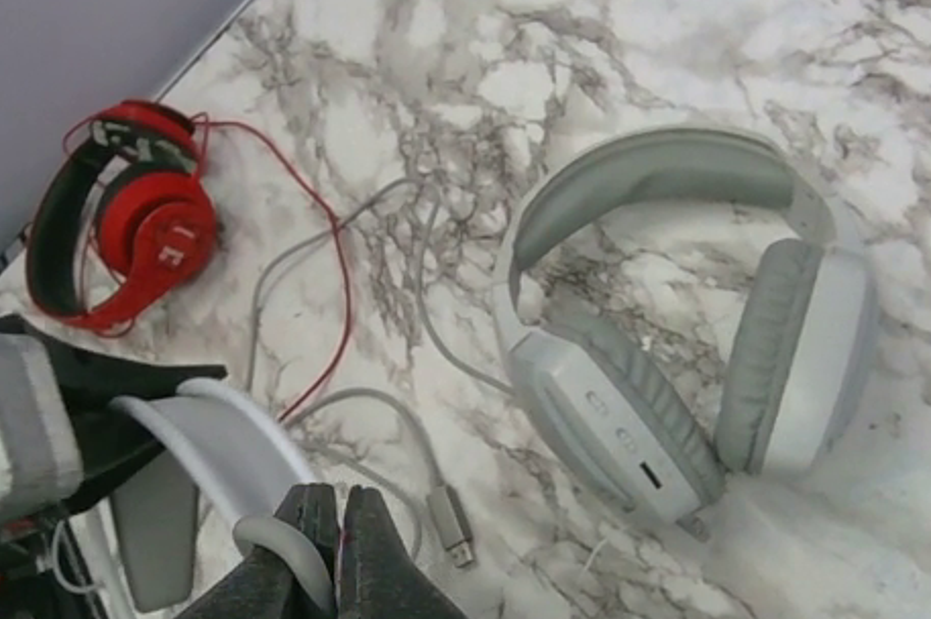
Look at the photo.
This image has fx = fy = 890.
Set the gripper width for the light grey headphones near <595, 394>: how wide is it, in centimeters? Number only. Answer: 17.5
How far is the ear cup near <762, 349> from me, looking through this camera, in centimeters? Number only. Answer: 37.1
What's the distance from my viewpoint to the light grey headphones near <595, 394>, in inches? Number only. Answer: 15.8
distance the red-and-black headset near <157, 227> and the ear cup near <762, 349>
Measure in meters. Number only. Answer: 0.412
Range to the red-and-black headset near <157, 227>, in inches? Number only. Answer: 24.3
